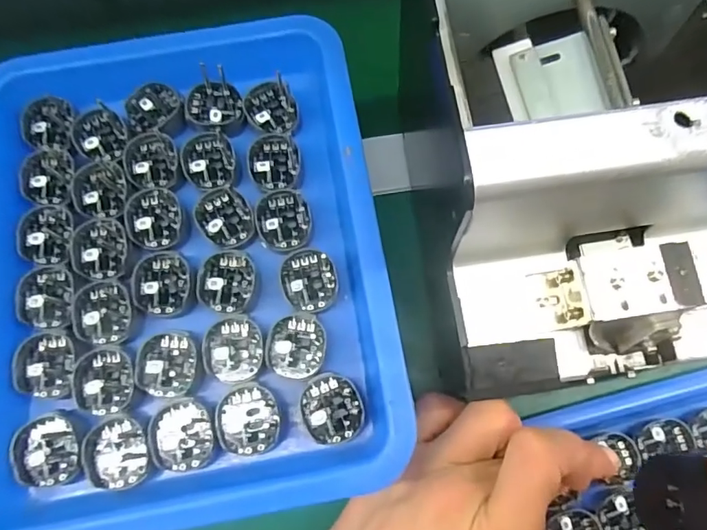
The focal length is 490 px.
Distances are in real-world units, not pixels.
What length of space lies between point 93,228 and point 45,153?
0.049 m

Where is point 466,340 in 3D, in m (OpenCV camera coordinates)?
(0.046, 0.031, 0.200)

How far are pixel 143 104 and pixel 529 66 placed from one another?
18.2 cm

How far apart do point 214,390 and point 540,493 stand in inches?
5.30

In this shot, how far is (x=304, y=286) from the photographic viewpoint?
220 mm

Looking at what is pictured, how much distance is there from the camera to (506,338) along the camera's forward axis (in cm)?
20.2

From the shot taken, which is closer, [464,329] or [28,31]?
[464,329]

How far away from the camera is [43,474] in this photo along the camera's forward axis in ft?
0.670

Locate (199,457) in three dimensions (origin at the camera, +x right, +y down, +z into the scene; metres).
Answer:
(-0.061, 0.077, 0.203)

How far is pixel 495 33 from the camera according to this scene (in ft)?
0.655

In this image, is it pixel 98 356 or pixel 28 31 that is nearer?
pixel 98 356

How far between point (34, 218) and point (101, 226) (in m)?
0.030

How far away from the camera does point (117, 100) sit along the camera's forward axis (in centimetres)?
24.9

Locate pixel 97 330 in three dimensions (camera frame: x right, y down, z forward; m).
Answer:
(-0.110, 0.028, 0.220)

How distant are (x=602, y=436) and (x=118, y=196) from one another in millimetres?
263

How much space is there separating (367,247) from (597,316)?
94 millimetres

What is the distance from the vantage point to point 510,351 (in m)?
0.196

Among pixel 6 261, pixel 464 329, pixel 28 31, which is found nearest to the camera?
pixel 464 329

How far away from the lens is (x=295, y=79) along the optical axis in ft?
0.809

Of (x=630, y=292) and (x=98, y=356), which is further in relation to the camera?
(x=98, y=356)

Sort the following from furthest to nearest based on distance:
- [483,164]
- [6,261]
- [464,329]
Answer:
[6,261], [464,329], [483,164]

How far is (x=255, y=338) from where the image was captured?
21.6 centimetres

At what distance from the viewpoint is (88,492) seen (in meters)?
0.202
